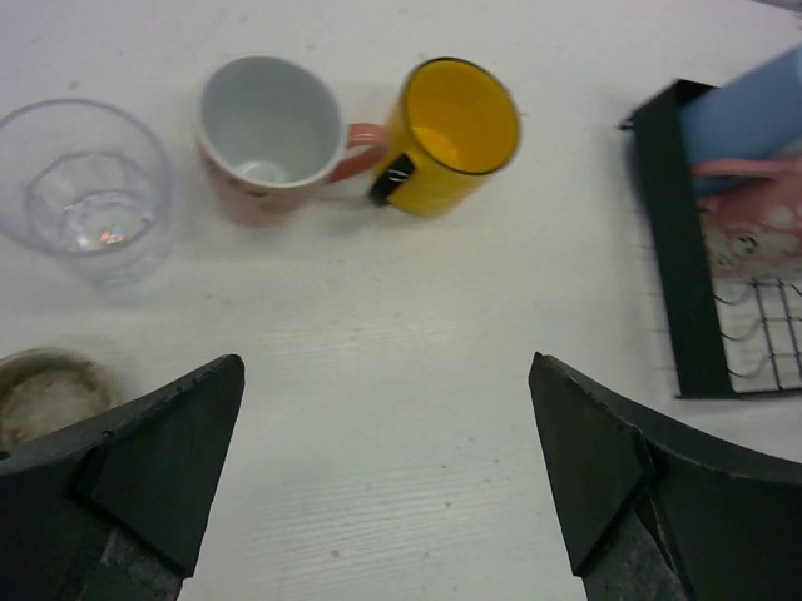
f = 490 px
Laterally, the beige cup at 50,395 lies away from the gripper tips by 202 mm to the left.
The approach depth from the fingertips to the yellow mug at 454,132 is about 279 mm.
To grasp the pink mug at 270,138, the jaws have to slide left.
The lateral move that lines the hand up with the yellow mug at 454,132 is 46 mm to the right.
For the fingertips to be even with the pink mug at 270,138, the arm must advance 203 mm.
